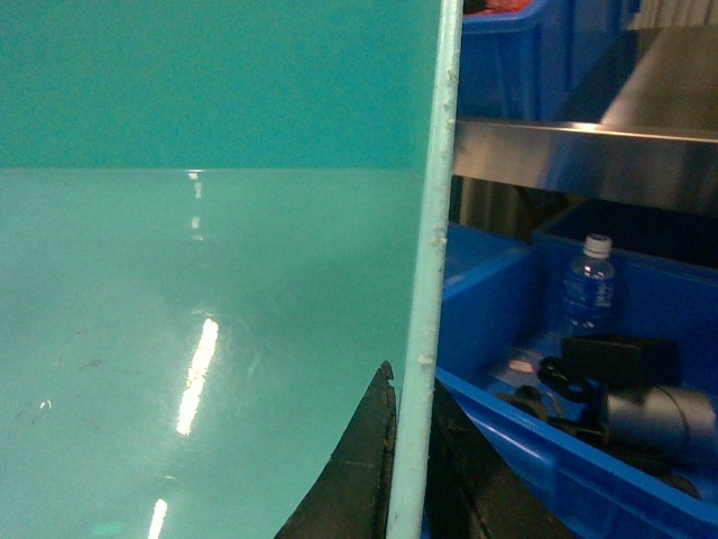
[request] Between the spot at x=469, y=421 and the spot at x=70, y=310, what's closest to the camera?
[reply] I'd say the spot at x=469, y=421.
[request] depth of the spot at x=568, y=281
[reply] The spot at x=568, y=281 sits about 63.6 cm away.
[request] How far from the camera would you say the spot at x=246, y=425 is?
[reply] The spot at x=246, y=425 sits about 16.3 cm away.
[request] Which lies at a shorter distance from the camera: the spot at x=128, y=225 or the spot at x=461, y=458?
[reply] The spot at x=461, y=458 is in front.
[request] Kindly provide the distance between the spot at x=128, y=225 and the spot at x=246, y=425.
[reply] 11.1 cm or so.
